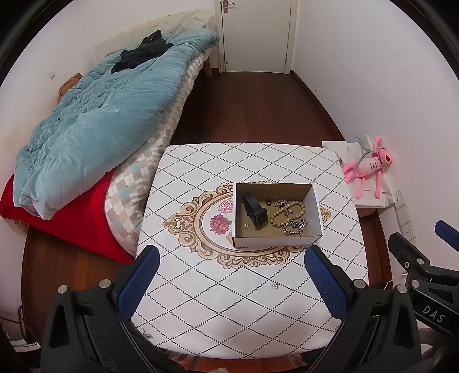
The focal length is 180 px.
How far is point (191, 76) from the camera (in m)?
0.908
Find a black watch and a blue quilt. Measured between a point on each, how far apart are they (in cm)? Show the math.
Black watch: pixel (255, 212), depth ~ 35.3 cm
Blue quilt: pixel (100, 115), depth ~ 38.6 cm
Difference in the image plane ~ 52.6 cm
Depth difference = 38.6 - 35.3 = 3.3 cm
Total distance = sqrt(difference in the image plane**2 + depth difference**2) = sqrt(52.6**2 + 3.3**2) = 52.7 cm
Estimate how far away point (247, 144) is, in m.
0.523
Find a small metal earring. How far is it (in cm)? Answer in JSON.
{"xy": [275, 285], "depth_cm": 31.9}
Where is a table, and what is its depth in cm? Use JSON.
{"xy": [229, 316], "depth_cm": 29.1}
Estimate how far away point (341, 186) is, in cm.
43.6
